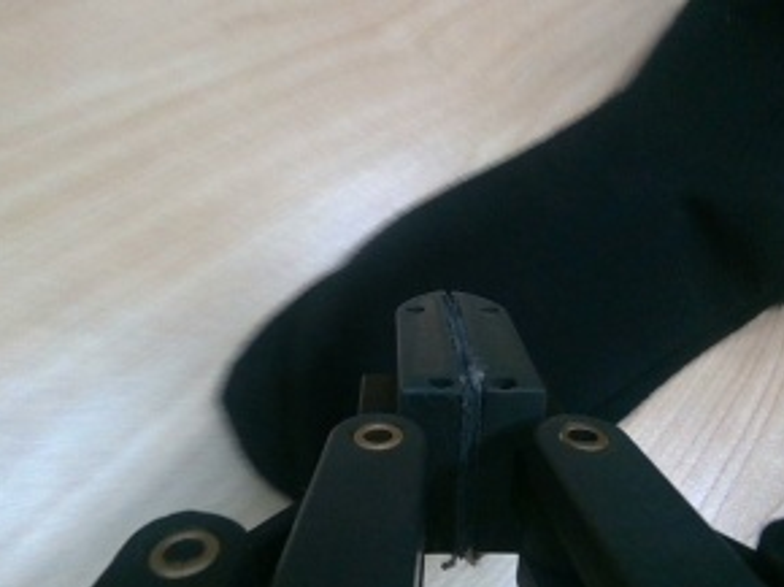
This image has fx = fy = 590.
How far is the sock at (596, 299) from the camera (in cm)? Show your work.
True size ≈ 8.5 cm
Endpoints: (498, 167), (658, 382)
Size in pixels = sqrt((658 - 498)^2 + (382 - 167)^2) = 268 px
Depth = focal length * true size / size in pixels = 590 * 8.5 / 268 = 18.7 cm
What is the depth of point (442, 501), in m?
0.082
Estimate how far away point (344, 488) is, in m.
0.065
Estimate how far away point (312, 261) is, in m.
0.172
